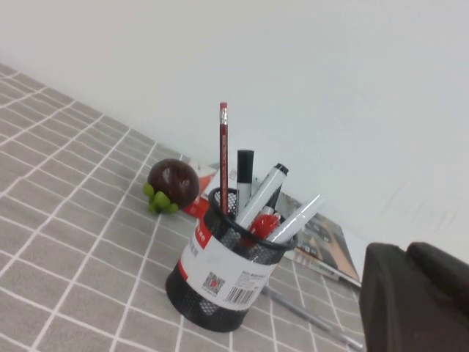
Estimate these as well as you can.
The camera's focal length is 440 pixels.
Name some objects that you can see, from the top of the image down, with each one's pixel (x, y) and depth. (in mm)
- red pencil: [223, 127], 408 mm
- whiteboard marker: [245, 158], 416 mm
- whiteboard marker: [276, 176], 398 mm
- whiteboard marker: [303, 214], 404 mm
- magazine: [324, 246], 655 mm
- black mesh pen holder: [201, 312], 389 mm

